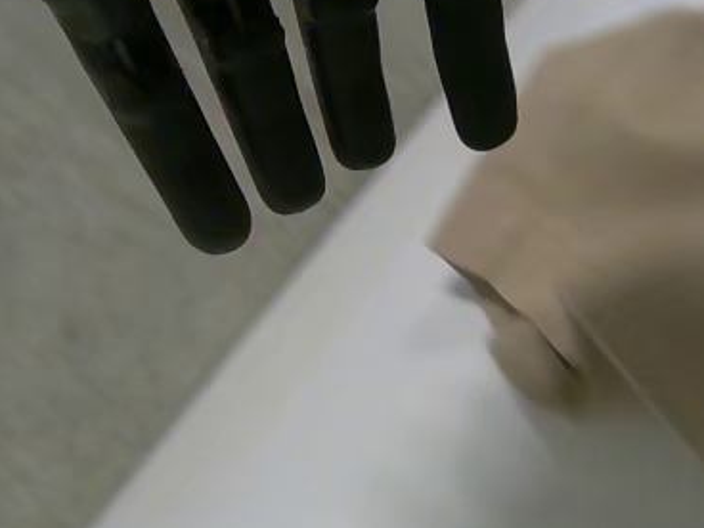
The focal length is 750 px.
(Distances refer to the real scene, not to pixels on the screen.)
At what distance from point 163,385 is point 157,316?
5.3 centimetres

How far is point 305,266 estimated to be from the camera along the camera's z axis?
60.0cm

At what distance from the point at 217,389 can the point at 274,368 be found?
80 mm

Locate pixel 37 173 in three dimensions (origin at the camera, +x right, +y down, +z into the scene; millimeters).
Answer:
(-216, -62, 561)

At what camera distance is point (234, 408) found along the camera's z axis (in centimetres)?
49.3

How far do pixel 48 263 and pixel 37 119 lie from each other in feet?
0.327

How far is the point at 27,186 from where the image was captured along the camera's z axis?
559 mm

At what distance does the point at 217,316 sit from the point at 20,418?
153mm

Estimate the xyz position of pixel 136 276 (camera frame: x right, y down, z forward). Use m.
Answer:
(-0.158, 0.010, 0.586)

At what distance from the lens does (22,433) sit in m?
0.559

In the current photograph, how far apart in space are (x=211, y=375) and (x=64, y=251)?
13.9 cm

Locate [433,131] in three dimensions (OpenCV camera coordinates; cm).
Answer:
(6.5, -10.5, 59.9)

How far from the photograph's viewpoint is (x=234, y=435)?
1.506ft

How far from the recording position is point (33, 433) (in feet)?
1.841

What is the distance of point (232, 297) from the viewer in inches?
24.14

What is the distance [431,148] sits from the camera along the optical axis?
57.5cm

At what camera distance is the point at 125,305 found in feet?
1.915
